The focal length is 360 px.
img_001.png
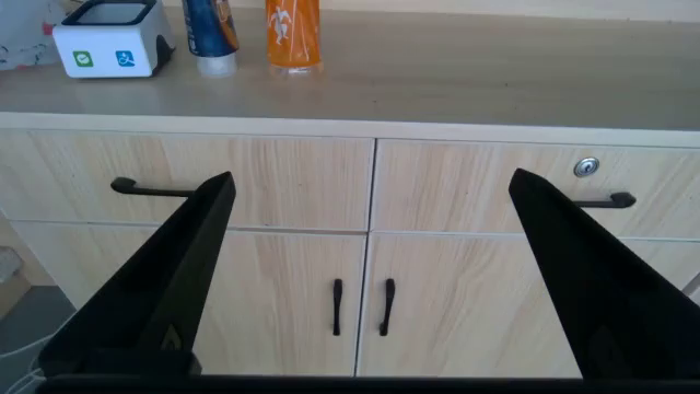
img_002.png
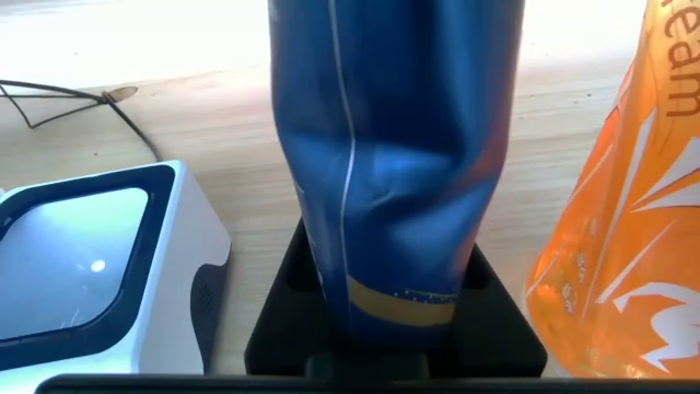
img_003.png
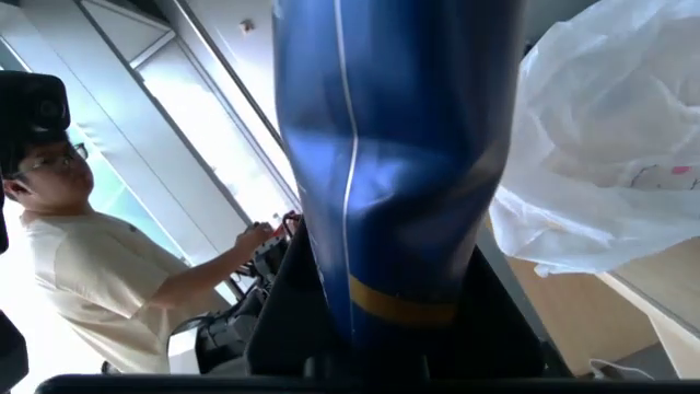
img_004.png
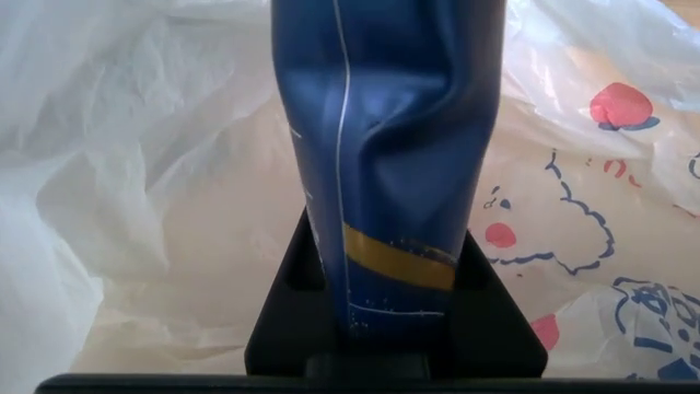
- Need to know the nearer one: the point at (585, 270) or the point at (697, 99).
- the point at (697, 99)
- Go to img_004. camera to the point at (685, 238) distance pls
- 16.7 cm
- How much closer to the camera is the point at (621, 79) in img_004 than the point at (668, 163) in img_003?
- 18.8 cm
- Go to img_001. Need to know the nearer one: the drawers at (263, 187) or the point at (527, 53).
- the drawers at (263, 187)
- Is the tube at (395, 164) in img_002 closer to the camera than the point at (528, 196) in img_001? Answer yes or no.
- yes
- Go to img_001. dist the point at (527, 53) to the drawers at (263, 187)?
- 43.0 cm
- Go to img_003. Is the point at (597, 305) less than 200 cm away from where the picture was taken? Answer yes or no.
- yes
